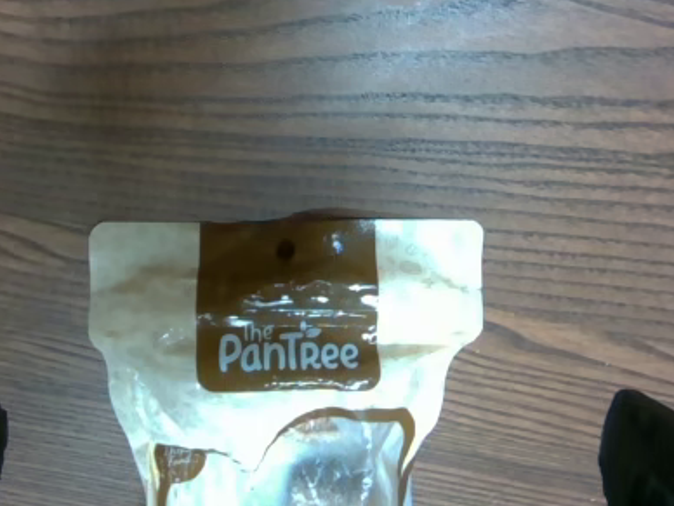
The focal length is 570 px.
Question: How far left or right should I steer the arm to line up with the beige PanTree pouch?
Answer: 3 mm to the left

